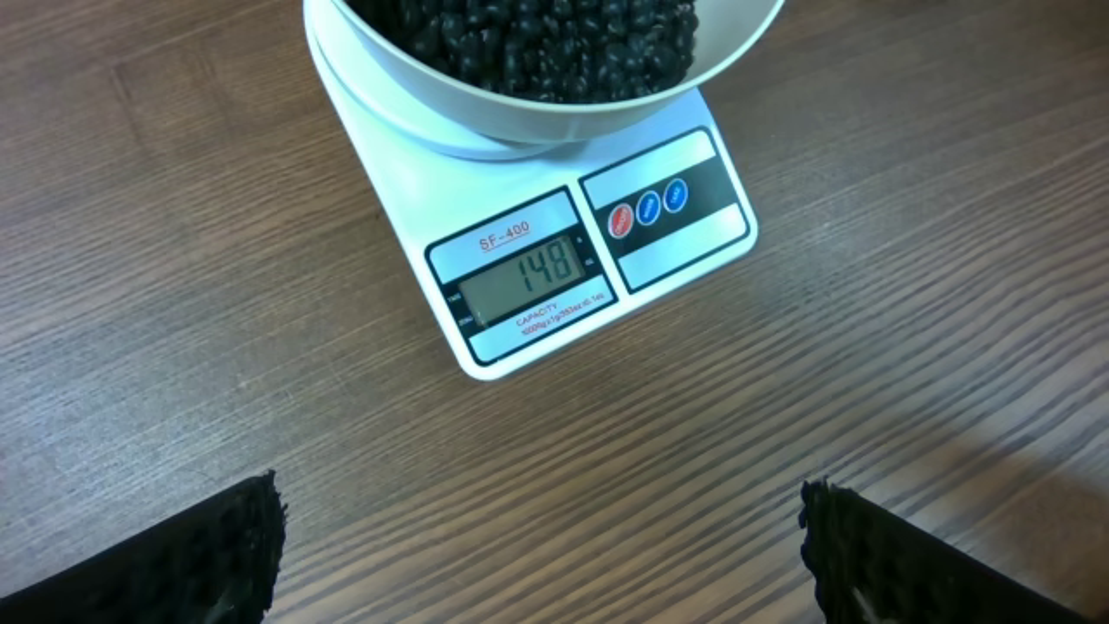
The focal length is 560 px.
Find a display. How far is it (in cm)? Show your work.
Pixel: (538, 271)
Opposite edges: (468, 306), (574, 252)
Size in pixels = √((574 - 468)² + (306 - 252)²) = 119 px
Actual size ≈ 5.1 cm
Distance from the camera = focal length × actual size / size in pixels = 560 × 5.1 / 119 = 24.0 cm
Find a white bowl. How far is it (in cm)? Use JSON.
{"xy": [506, 118], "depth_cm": 17.4}
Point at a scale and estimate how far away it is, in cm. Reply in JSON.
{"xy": [551, 234], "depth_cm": 24.2}
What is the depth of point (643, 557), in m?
0.254
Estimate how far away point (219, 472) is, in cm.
22.8
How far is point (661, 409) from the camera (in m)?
0.263
